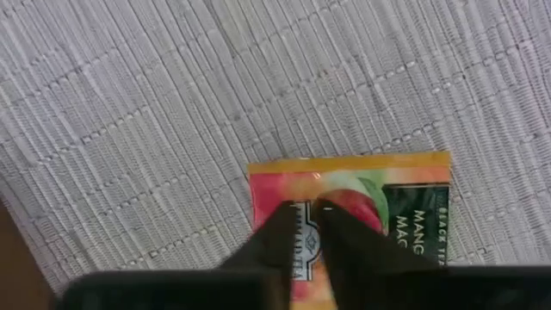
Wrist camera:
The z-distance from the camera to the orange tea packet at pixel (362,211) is 10 cm.
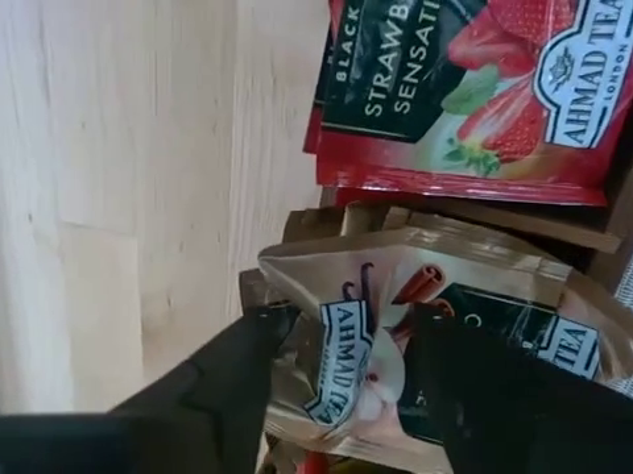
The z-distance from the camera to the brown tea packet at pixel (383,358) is 10 cm.
